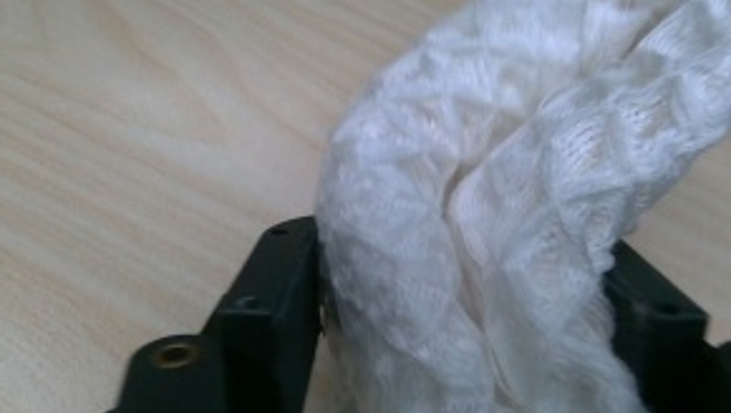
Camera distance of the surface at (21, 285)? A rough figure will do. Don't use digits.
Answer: Twelve centimetres.
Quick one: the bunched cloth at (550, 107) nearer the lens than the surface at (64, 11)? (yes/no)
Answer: Yes.
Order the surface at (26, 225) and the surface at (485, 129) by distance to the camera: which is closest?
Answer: The surface at (485, 129).
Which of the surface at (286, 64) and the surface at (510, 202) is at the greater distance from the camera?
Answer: The surface at (286, 64).
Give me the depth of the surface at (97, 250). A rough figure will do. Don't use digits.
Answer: Thirteen centimetres.
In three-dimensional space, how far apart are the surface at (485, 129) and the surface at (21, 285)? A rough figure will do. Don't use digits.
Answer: Ten centimetres.
